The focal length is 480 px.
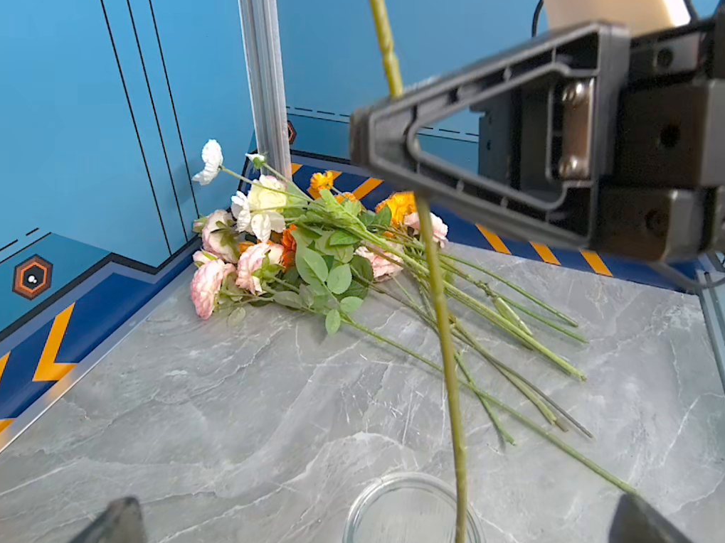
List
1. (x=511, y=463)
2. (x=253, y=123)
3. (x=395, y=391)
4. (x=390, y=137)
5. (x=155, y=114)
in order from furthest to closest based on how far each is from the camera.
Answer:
(x=253, y=123) > (x=155, y=114) > (x=395, y=391) > (x=511, y=463) > (x=390, y=137)

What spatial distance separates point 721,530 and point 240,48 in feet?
2.769

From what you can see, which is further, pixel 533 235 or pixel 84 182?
pixel 84 182

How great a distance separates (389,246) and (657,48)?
551 mm

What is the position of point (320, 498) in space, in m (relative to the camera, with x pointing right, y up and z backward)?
(-0.038, -0.197, -0.458)

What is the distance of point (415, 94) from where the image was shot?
135 millimetres

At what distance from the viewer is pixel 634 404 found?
0.532 meters

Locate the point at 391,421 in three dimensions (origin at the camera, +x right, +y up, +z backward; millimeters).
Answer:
(32, -150, -520)

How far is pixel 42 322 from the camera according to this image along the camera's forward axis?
0.564 m

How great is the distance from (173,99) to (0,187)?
0.256m

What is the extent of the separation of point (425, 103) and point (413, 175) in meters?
0.020

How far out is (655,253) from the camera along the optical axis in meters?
0.137

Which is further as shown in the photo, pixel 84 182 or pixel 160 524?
pixel 84 182

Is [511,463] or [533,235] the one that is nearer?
[533,235]

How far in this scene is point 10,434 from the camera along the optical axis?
20.71 inches

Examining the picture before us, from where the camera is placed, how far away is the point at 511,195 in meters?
0.144

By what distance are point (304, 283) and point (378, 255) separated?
12.2cm

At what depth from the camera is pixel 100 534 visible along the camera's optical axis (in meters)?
0.083

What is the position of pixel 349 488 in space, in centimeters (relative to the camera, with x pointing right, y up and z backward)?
(-1.1, -19.2, -46.6)

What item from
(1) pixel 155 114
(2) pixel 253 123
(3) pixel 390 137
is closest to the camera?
(3) pixel 390 137

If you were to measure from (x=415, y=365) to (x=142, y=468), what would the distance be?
303 mm

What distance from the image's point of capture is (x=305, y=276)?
0.624m

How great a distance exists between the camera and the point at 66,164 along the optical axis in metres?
0.549
